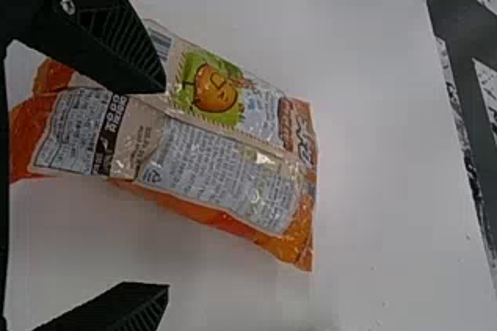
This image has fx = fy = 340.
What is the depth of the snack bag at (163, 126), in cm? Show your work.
Real span ≈ 21.0 cm
Edges: (33, 86), (316, 173)
Span in pixels = √((316 − 33)² + (173 − 86)²) = 296 px
Depth = focal length × real span / span in pixels = 340 × 21.0 / 296 = 24.1 cm
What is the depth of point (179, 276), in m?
0.251
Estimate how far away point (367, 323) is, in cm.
32.6
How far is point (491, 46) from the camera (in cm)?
284.9
